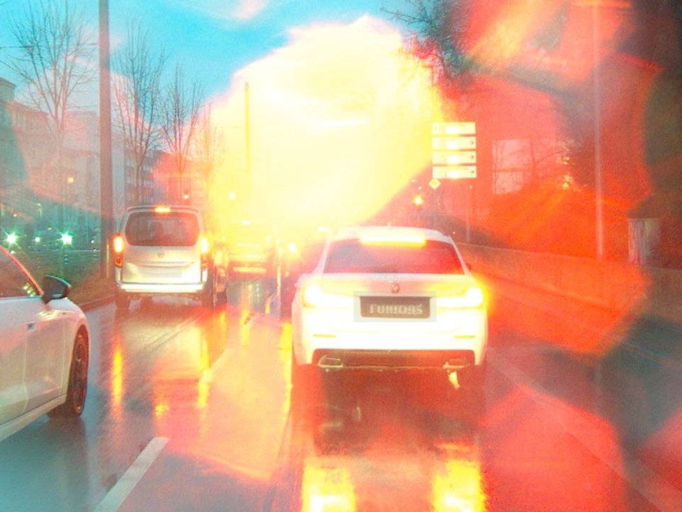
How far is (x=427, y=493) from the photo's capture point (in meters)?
9.93

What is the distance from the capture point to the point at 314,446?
33.1 feet

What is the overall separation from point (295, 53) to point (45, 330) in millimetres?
39463

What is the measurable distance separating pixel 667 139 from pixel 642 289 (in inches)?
94.3

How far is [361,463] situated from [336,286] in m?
1.45

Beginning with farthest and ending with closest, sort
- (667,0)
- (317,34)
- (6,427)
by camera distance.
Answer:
(317,34) > (667,0) > (6,427)

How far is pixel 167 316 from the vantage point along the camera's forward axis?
20095 millimetres

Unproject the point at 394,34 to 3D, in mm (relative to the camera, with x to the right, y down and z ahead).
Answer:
(2178, -8482, 46345)

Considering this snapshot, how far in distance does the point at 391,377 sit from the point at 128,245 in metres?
11.1

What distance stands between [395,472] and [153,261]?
11.2 metres

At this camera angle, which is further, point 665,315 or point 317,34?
point 317,34

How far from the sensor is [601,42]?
2464 centimetres

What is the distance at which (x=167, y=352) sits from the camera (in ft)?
66.6

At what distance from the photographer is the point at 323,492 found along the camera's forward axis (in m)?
9.87

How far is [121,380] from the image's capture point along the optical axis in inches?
796

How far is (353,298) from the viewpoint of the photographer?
997 centimetres

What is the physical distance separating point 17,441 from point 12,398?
0.97ft

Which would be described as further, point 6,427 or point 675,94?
point 675,94

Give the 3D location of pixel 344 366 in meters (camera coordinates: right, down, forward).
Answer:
(0.03, 0.91, 10.02)

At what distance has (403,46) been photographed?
4636 cm

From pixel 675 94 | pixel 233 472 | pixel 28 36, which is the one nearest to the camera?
pixel 233 472

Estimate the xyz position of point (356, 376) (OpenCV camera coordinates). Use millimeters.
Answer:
(136, 988, 10002)

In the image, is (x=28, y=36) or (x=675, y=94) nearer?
(x=675, y=94)
